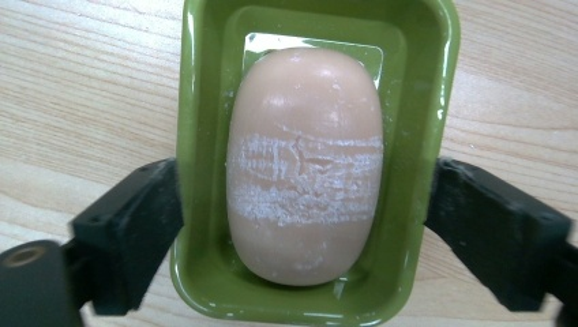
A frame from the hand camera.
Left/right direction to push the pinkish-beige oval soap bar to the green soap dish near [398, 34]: right.
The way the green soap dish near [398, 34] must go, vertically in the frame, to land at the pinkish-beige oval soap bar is down.
